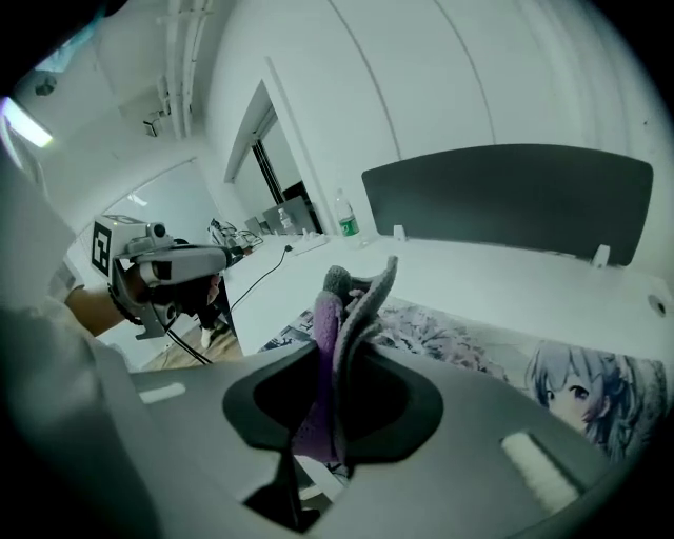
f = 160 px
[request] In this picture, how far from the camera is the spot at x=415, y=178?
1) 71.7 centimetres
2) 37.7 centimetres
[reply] 2
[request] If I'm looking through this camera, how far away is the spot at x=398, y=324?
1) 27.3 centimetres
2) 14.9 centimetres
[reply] 1
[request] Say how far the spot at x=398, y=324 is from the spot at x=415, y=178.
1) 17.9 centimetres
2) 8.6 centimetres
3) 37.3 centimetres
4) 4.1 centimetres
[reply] 3
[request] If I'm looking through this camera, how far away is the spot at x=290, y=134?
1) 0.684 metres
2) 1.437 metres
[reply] 1
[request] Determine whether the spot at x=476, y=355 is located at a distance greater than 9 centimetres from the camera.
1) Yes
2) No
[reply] 1
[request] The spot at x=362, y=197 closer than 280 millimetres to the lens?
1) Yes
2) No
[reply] 2
